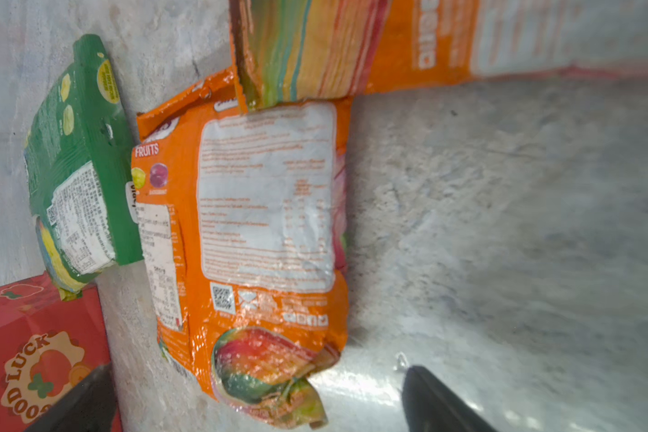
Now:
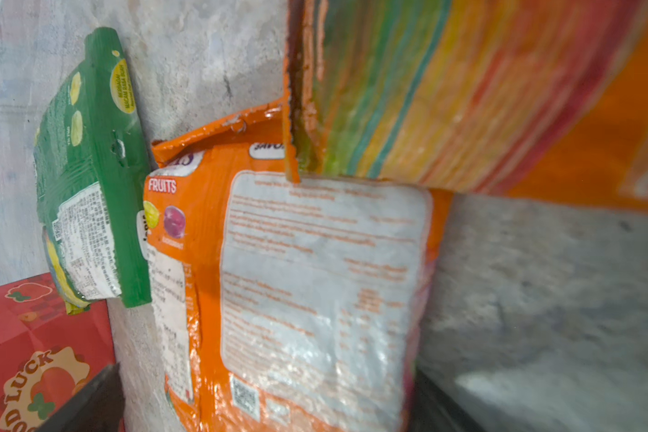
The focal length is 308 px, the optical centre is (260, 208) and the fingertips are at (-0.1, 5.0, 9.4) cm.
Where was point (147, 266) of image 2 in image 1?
[136, 225]
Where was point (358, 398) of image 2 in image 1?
[302, 262]
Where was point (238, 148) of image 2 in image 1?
[205, 106]
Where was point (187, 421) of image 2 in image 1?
[179, 350]
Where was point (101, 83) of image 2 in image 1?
[89, 78]
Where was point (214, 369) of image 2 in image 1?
[198, 284]
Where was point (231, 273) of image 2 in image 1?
[205, 198]
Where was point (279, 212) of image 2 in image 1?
[238, 144]
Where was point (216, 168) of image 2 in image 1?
[189, 125]
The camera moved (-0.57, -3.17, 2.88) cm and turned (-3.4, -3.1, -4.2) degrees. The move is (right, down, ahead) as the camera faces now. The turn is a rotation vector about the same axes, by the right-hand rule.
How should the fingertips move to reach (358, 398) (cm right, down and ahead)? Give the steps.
Same point in image 1: (302, 262)
Lens distortion: small
With the camera's turn undone = (302, 262) rotated by (3.4, 3.1, 4.2) degrees = (315, 247)
Disparity in y = 247 - 398 = -151 px
Pixels from centre = 247 - 208 = 39 px
Depth = (focal length × move down - pixels from centre × move ahead) / disparity = (308 × (-3.17) - 39 × 2.88) / (-151) = (-976.36 - 112.32) / (-151) = -1088.68 / (-151) = 7.2 cm
Right of the camera ≈ 2.3 cm
Down from the camera ≈ 4.2 cm
Offset = (right, down, depth) - fingertips = (2.3, 4.2, 7.2) - (-0.1, 5.0, 9.4) = (2.4, -0.8, -2.2) cm
Would the fingertips close on that exact spot? maybe
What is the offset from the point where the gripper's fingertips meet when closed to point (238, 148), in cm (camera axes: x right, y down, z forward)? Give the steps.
Same point in image 1: (205, 106)
Lens distortion: small
With the camera's turn undone = (205, 106) rotated by (3.4, 3.1, 4.2) degrees = (229, 83)
Disparity in y = 83 - 148 = -65 px
Pixels from centre = 83 - 208 = -125 px
Depth = (focal length × move down - pixels from centre × move ahead) / disparity = (308 × (-3.17) - (-125) × 2.88) / (-65) = (-976.36 - (-360)) / (-65) = -616.36 / (-65) = 9.5 cm
Right of the camera = (x - centre x) × depth / focal length = (238 - 260) × 9.5 / 308 = -0.7 cm
Down from the camera = (y - centre y) × depth / focal length = (148 - 208) × 9.5 / 308 = -1.9 cm
Offset = (right, down, depth) - fingertips = (-0.7, -1.9, 9.5) - (-0.1, 5.0, 9.4) = (-0.6, -6.9, 0.1) cm
Would the fingertips close on that exact spot? no
